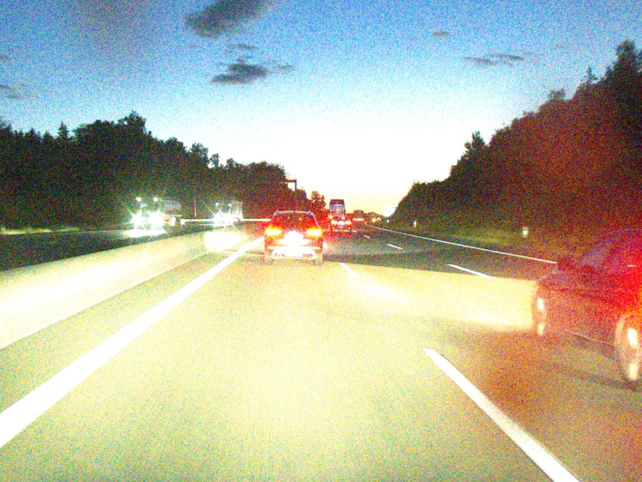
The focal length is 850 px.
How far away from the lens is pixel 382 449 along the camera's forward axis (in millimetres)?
5755

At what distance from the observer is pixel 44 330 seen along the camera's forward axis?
10796 millimetres

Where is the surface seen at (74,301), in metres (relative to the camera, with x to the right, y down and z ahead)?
(-3.74, 0.86, 12.78)

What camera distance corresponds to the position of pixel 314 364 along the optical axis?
349 inches

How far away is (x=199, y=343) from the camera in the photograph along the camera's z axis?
10.1 m

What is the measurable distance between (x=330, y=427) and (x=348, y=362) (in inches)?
111

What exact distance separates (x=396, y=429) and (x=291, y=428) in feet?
2.51

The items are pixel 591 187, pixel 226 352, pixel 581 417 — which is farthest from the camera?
pixel 591 187

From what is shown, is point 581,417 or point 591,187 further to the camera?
point 591,187

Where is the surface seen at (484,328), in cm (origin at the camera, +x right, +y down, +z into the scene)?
(230, 117, 1208)

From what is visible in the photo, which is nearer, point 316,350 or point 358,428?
point 358,428

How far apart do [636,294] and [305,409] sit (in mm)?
3272

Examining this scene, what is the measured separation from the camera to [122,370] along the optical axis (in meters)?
8.38

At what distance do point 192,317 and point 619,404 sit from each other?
6.91 m

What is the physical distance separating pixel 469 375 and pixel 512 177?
7406 cm

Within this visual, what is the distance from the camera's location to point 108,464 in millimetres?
5333

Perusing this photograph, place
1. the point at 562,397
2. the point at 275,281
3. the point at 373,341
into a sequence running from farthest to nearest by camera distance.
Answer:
the point at 275,281, the point at 373,341, the point at 562,397

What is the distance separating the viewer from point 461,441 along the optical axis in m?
6.00

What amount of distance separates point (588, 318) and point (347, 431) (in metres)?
4.01

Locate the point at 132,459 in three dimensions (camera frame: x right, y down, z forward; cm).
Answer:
(-119, 131, 535)

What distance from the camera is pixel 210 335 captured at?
10.8 metres

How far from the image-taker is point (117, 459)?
17.7ft

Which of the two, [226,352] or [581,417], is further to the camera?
[226,352]
